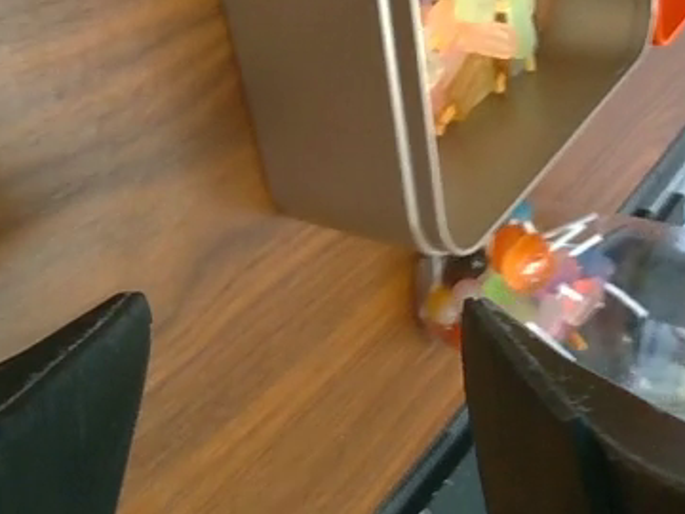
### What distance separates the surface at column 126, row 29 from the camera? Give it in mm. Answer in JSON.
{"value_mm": 172}

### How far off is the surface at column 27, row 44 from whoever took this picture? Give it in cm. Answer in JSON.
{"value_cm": 15}

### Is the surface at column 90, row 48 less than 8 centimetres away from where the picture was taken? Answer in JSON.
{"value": false}

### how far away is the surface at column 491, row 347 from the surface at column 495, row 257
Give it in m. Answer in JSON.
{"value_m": 0.17}

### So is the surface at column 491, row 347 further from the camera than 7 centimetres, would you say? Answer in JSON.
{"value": true}

